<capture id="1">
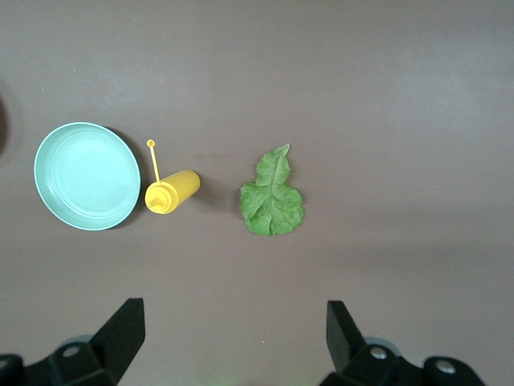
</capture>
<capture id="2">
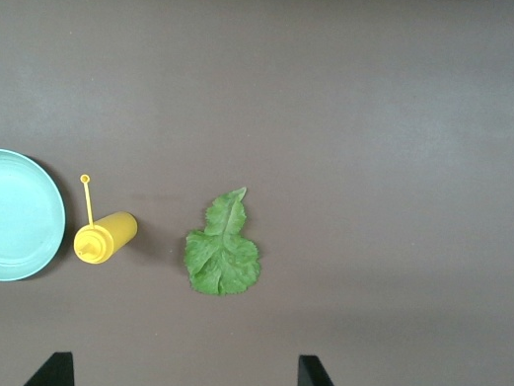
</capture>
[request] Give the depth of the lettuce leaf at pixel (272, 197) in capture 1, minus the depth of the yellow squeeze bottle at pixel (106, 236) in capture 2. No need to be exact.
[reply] 12 cm
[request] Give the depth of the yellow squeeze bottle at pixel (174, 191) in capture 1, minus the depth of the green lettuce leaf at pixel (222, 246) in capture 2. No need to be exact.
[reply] -14 cm
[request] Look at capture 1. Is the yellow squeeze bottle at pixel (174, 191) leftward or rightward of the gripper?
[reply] left
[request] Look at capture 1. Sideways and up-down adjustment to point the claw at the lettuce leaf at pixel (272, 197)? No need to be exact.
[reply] right by 4 cm; up by 1 cm
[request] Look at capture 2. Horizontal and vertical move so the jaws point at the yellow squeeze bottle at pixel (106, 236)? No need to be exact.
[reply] left by 11 cm; up by 1 cm
